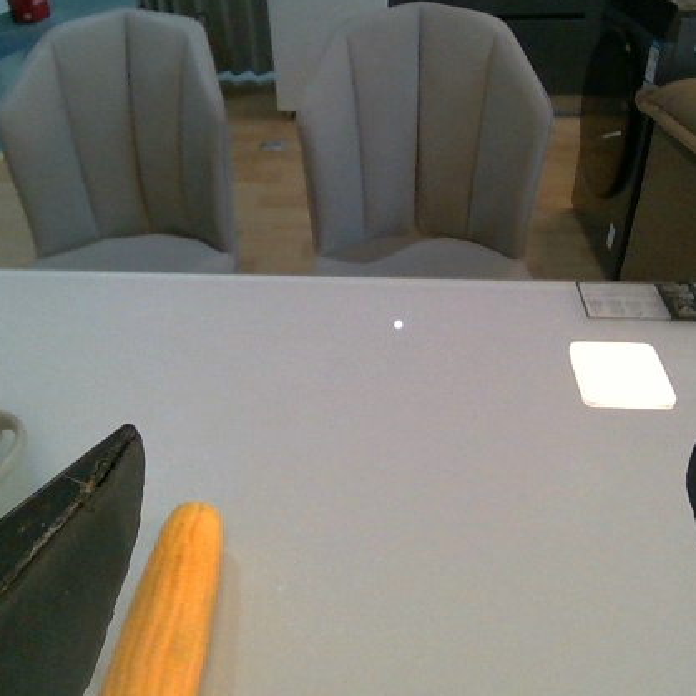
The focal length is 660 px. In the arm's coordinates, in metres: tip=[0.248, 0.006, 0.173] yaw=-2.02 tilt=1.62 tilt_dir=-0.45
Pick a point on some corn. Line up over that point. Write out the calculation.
Corn: at (170, 598)
Spot straight below the gripper: below the picture
Offset right in the picture ≈ -0.129 m
Offset up in the picture ≈ 0.187 m
Picture right, in the arm's axes = (cos(yaw), sin(yaw)) = (cos(-2.02), sin(-2.02)) = (-0.434, -0.901)
Picture up, in the arm's axes = (-sin(yaw), cos(yaw)) = (0.901, -0.434)
Move = offset right * picture right + offset up * picture up = -0.129 * (-0.434, -0.901) + 0.187 * (0.901, -0.434) = (0.224, 0.035) m
Goal = tip + move = (0.248, 0.006) + (0.224, 0.035) = (0.472, 0.041) m
Distance to move = sqrt(0.224^2 + 0.035^2) = 0.227 m
Already lined up (within 0.02 m)? 0.227 >= 0.02, so no
